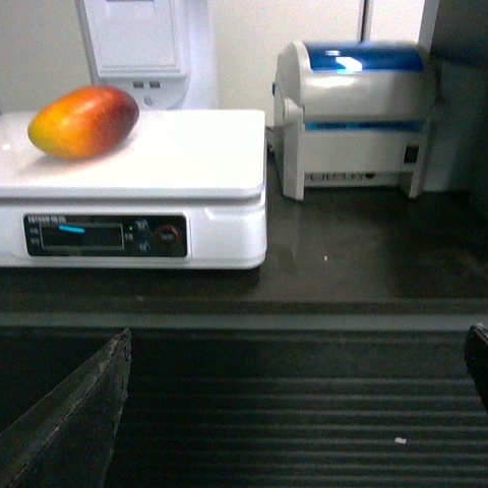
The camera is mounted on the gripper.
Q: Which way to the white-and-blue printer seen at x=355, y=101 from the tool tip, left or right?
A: Pretty sure it's right.
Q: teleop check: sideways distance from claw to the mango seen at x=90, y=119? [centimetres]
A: Roughly 15.2 centimeters to the left for the mango seen at x=90, y=119.
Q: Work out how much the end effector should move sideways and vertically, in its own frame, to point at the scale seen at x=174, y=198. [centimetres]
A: The sideways and vertical offset from the gripper's axis to the scale seen at x=174, y=198 is 7.5 centimeters to the left and 5.3 centimeters down.
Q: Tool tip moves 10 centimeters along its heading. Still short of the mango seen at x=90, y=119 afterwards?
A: Yes
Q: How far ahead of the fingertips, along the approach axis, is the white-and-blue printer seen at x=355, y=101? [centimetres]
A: That'd be 39.5 centimeters.
